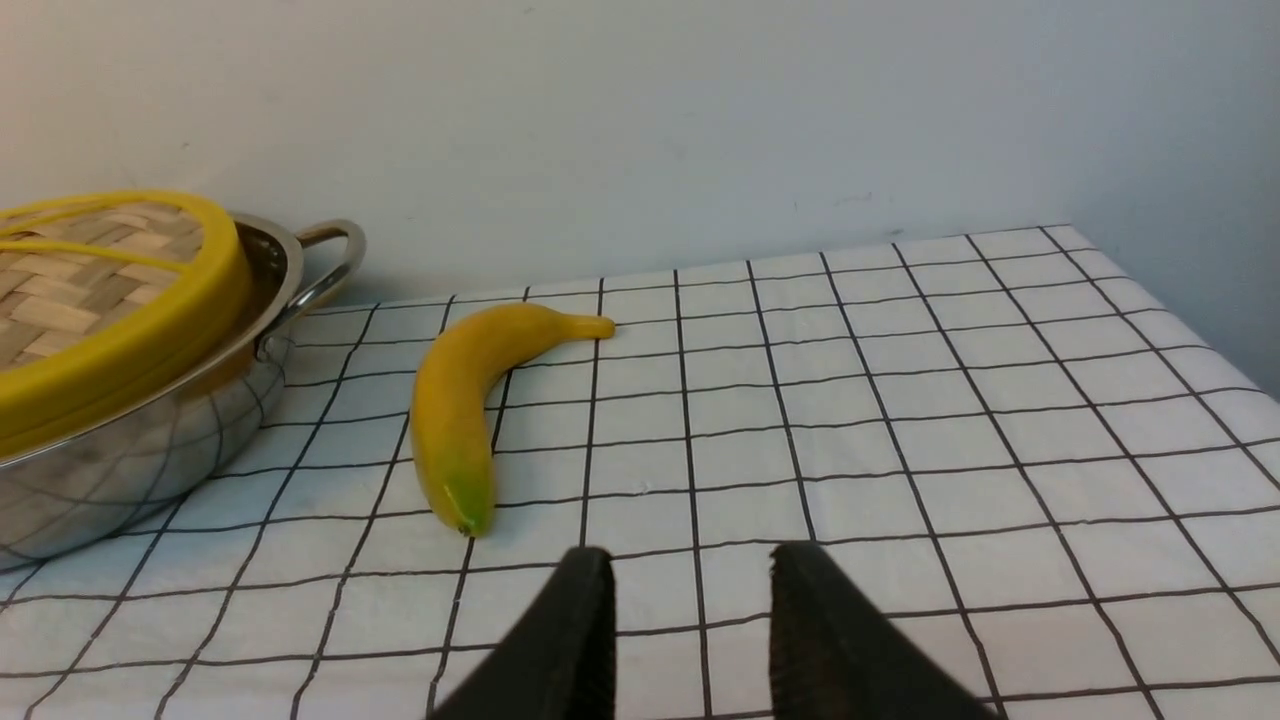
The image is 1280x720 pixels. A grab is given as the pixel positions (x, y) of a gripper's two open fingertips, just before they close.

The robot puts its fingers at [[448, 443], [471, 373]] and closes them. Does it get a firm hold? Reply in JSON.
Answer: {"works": false, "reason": "too_narrow"}

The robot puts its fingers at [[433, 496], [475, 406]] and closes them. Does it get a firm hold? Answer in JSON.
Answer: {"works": false, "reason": "too_narrow"}

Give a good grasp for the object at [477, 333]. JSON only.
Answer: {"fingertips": [[383, 435], [536, 454]]}

